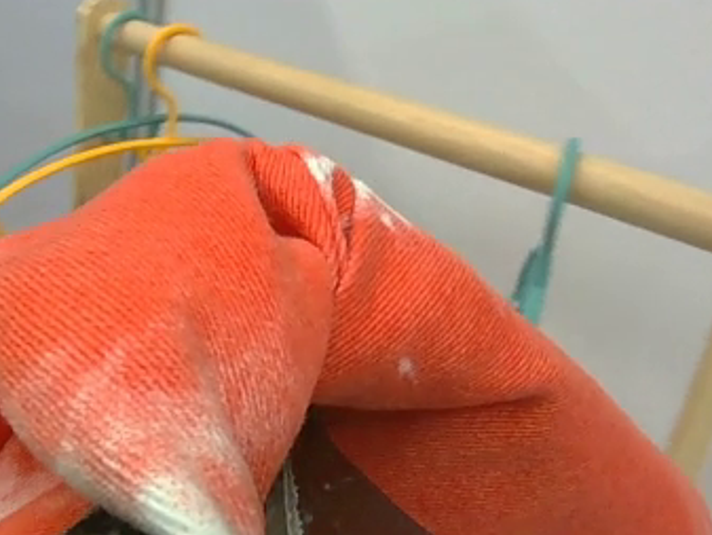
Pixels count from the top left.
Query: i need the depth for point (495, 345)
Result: 134mm
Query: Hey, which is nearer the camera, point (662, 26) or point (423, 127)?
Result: point (423, 127)
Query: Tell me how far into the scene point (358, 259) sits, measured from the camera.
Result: 117mm
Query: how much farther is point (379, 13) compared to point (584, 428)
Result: 726mm
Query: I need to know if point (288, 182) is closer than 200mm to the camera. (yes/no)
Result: yes
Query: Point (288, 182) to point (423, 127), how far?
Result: 393mm
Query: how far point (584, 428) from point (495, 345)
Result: 27mm
